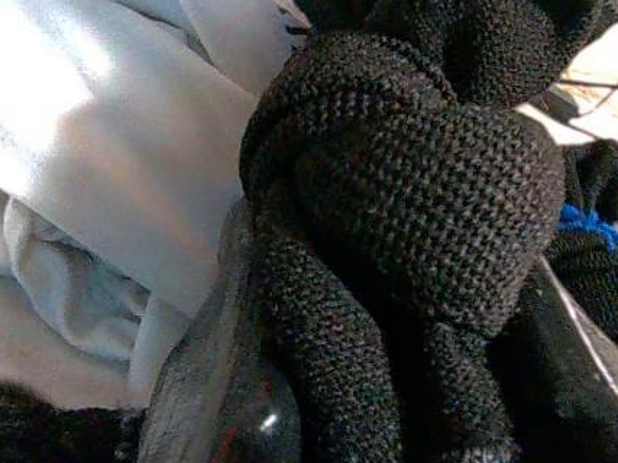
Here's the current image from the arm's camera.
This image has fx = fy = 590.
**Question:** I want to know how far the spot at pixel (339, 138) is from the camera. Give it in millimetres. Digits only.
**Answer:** 65

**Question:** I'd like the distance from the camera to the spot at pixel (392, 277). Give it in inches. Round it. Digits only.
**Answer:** 2

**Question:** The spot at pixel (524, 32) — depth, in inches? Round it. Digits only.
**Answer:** 3

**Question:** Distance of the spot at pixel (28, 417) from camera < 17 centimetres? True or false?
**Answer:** true

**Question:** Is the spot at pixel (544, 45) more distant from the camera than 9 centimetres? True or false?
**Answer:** false

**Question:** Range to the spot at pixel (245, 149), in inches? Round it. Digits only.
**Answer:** 3

